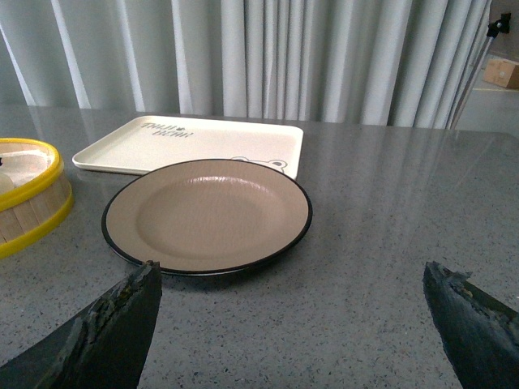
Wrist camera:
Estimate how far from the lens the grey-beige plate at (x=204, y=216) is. 38.0 cm
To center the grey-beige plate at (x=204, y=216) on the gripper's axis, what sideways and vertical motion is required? Left: 7.4 cm / down: 13.9 cm
